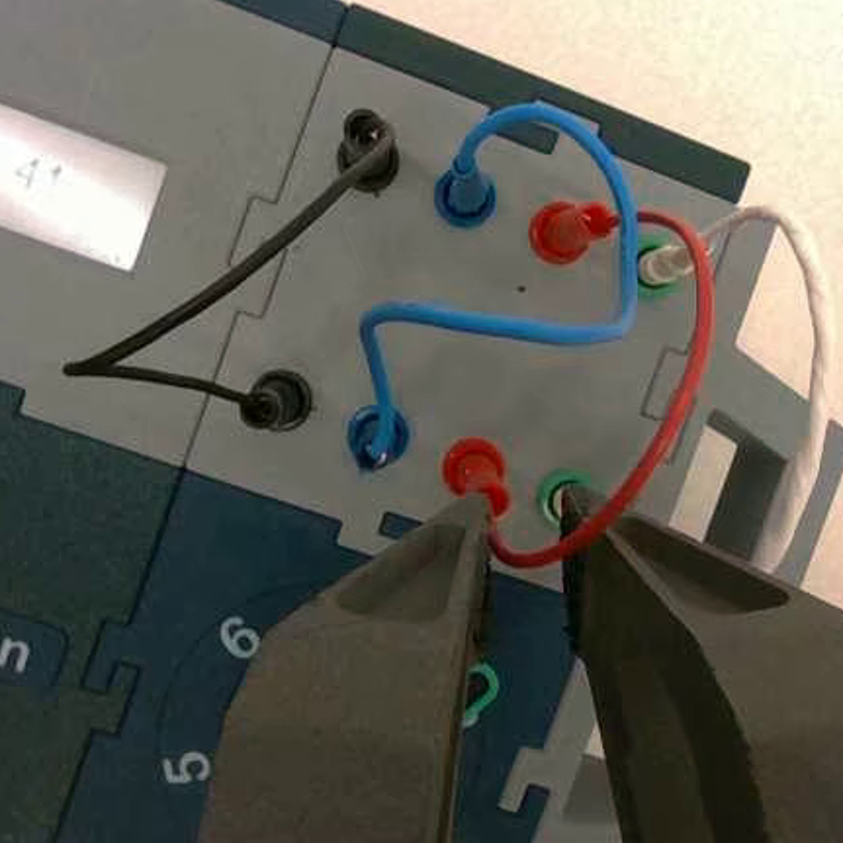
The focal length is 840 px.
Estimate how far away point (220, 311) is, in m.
0.19
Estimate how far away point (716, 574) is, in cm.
9.9
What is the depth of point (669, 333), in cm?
19.9
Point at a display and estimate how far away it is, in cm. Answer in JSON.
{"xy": [40, 175], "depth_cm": 18.4}
